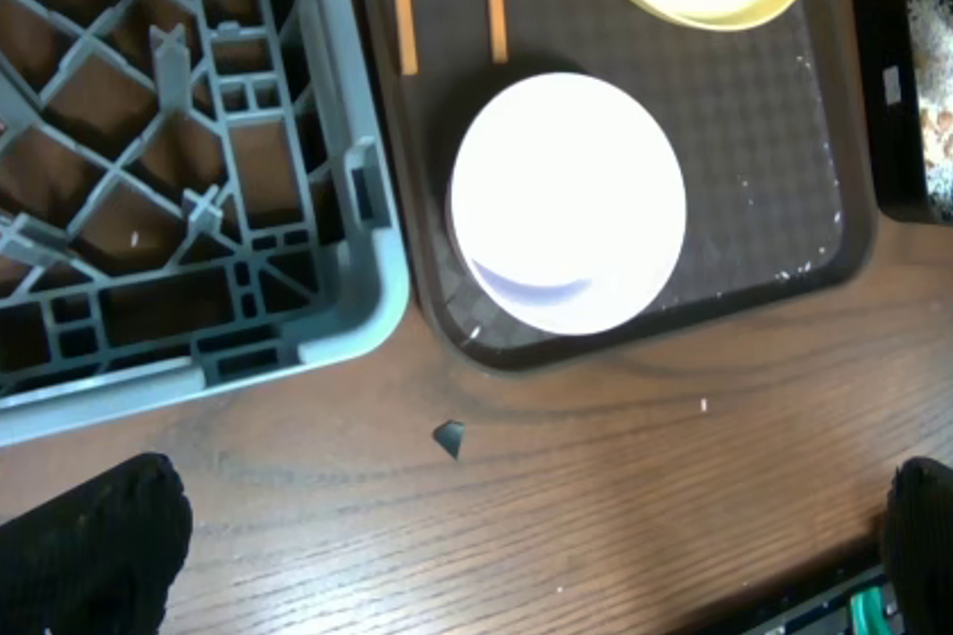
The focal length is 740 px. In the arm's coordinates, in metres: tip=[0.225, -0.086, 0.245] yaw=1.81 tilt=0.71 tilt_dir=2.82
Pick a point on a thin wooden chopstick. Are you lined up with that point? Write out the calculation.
Thin wooden chopstick: pixel (407, 12)
Going straight down, the gripper lands at: (279, 376)
Error right in the picture ≈ 0.048 m
Error up in the picture ≈ 0.173 m
Picture right, in the arm's axes = (cos(yaw), sin(yaw)) = (cos(1.81), sin(1.81)) = (-0.237, 0.972)
Picture up, in the arm's axes = (-sin(yaw), cos(yaw)) = (-0.972, -0.237)
Move = error right × picture right + error up × picture up = 0.048 × (-0.237, 0.972) + 0.173 × (-0.972, -0.237) = (-0.180, 0.006) m
Goal = tip + move = (0.225, -0.086) + (-0.180, 0.006) = (0.045, -0.080) m
Distance to move = √((-0.180)² + 0.006²) = 0.180 m
Lined up (within 0.02 m)? 0.180 ≥ 0.02, so no
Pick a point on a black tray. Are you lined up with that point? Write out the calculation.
Black tray: pixel (743, 91)
Going straight down, the gripper lands at: (279, 376)
Error right in the picture ≈ 0.256 m
Error up in the picture ≈ 0.166 m
Picture right, in the arm's axes = (cos(yaw), sin(yaw)) = (cos(1.81), sin(1.81)) = (-0.237, 0.972)
Picture up, in the arm's axes = (-sin(yaw), cos(yaw)) = (-0.972, -0.237)
Move = error right × picture right + error up × picture up = 0.256 × (-0.237, 0.972) + 0.166 × (-0.972, -0.237) = (-0.222, 0.209) m
Goal = tip + move = (0.225, -0.086) + (-0.222, 0.209) = (0.003, 0.123) m
Distance to move = √((-0.222)² + 0.209²) = 0.305 m
Lined up (within 0.02 m)? 0.305 ≥ 0.02, so no
